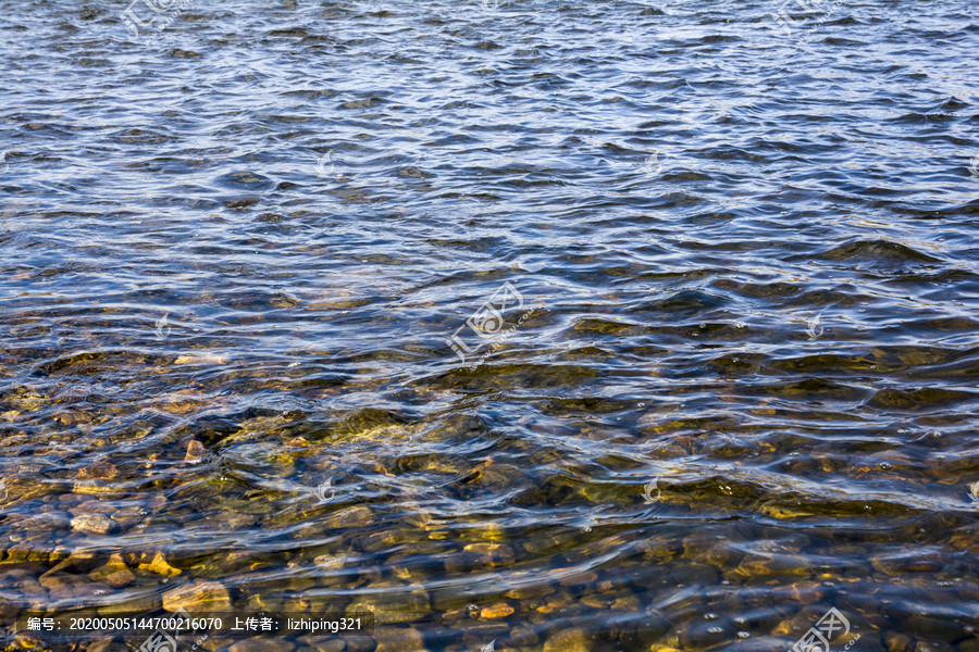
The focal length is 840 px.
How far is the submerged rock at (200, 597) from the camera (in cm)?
453.1
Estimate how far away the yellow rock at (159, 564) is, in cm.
474.2
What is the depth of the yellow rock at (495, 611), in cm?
442.6
